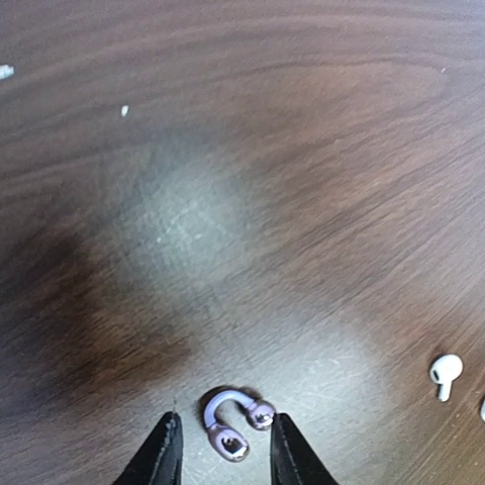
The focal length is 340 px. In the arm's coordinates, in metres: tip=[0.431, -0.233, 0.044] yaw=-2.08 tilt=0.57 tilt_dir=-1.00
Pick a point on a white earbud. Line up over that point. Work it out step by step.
White earbud: at (447, 368)
Spot straight below the gripper: (202, 394)
Offset right in the image ≈ 0.138 m
Offset up in the image ≈ -0.007 m (measured parallel to the ground, though from here the point appears above the landing spot)
Image right, in the arm's axes = (cos(yaw), sin(yaw)) = (cos(-2.08), sin(-2.08)) = (-0.487, -0.873)
Image up, in the arm's axes = (-sin(yaw), cos(yaw)) = (0.873, -0.487)
Move = offset right · image right + offset up · image up = 0.138 · (-0.487, -0.873) + (-0.007) · (0.873, -0.487) = (-0.073, -0.117) m
Goal = tip + move = (0.431, -0.233) + (-0.073, -0.117) = (0.358, -0.350) m
Length of the move = √((-0.073)² + (-0.117)²) = 0.138 m
Lined up to begin with (within 0.02 m)? 0.138 ≥ 0.02, so no
